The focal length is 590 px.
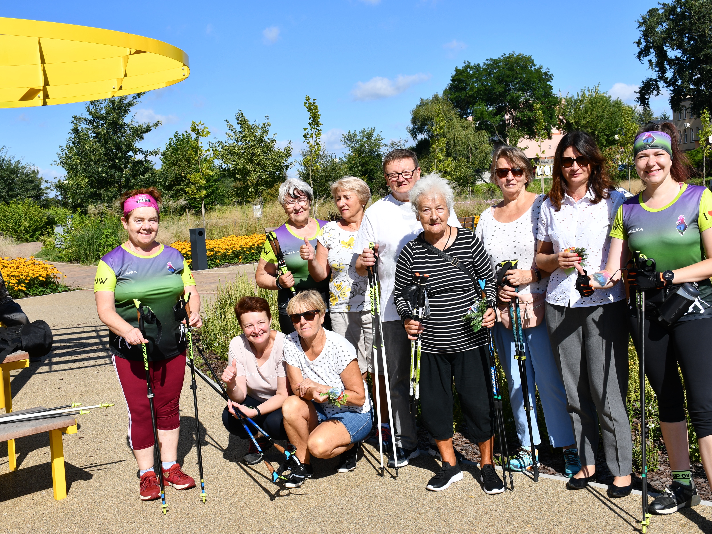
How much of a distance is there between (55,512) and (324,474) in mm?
1645

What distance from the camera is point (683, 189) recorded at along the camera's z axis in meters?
2.97

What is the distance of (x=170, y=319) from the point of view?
370 cm

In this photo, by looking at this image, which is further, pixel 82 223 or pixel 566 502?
pixel 82 223

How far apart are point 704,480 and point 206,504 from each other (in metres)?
3.01

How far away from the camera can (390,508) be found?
11.1ft

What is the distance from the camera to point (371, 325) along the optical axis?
4.21 meters

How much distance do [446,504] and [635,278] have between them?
165 cm

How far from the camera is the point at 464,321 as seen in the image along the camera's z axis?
138 inches

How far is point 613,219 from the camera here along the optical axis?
3268 mm

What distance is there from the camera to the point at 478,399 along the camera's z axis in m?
3.53

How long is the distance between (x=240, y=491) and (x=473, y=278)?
6.54ft

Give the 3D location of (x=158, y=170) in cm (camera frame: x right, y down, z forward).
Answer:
(-1065, -520, 3217)

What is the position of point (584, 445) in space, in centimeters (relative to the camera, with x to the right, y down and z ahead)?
(135, 106, 345)

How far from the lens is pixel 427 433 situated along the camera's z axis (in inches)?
182

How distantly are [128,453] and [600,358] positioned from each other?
3.46 m

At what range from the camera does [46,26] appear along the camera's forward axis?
3798mm

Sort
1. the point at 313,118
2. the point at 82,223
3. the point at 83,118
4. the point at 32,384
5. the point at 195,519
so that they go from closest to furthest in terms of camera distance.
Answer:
the point at 195,519 → the point at 32,384 → the point at 313,118 → the point at 82,223 → the point at 83,118

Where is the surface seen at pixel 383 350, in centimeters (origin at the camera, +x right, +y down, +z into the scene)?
(18, 54, 382)

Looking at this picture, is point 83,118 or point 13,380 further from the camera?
point 83,118

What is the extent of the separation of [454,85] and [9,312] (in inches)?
2601

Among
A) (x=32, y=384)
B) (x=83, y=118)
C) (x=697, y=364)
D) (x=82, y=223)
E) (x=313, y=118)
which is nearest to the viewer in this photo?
(x=697, y=364)

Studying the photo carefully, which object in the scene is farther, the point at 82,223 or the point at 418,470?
the point at 82,223
